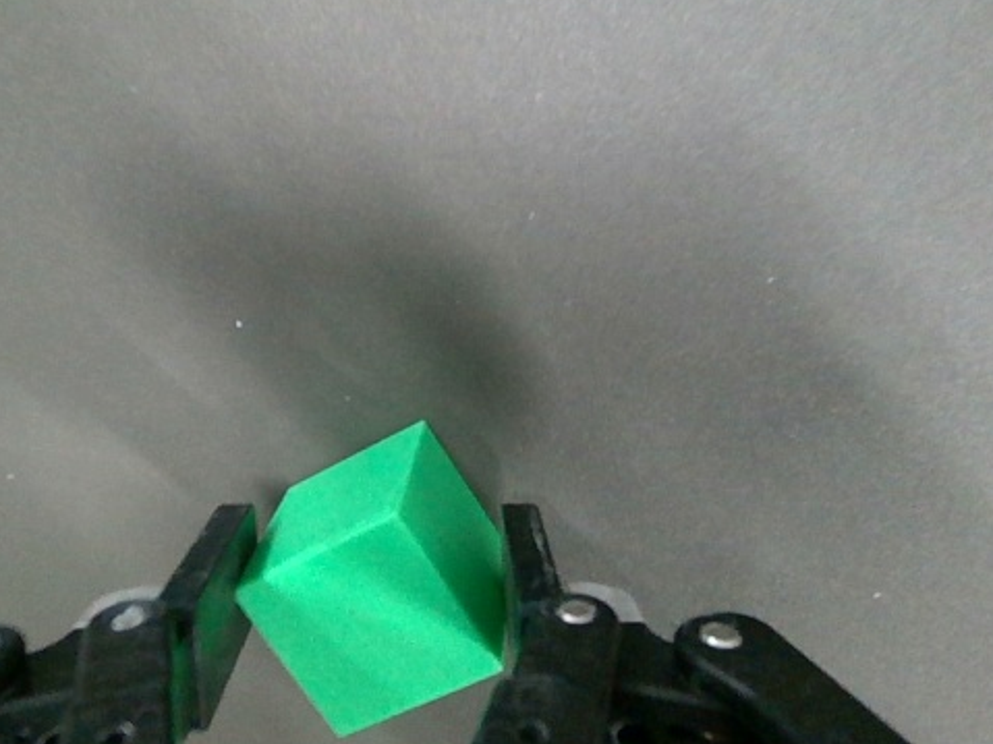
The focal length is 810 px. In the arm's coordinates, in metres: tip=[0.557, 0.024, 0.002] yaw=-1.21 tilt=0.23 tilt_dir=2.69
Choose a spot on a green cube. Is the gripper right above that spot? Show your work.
Green cube: pixel (370, 589)
Spot straight below the gripper: (378, 582)
Offset right in the picture ≈ 0.006 m
Offset up in the picture ≈ 0.018 m
Picture right, in the arm's axes = (cos(yaw), sin(yaw)) = (cos(-1.21), sin(-1.21)) = (0.353, -0.936)
Picture up, in the arm's axes = (-sin(yaw), cos(yaw)) = (0.936, 0.353)
Move = offset right × picture right + offset up × picture up = 0.006 × (0.353, -0.936) + 0.018 × (0.936, 0.353) = (0.019, 0.001) m
New position = tip + move = (0.557, 0.024) + (0.019, 0.001) = (0.576, 0.025) m
Length of the move = √(0.019² + 0.001²) = 0.019 m
Lined up (within 0.02 m)? 0.019 < 0.02, so yes
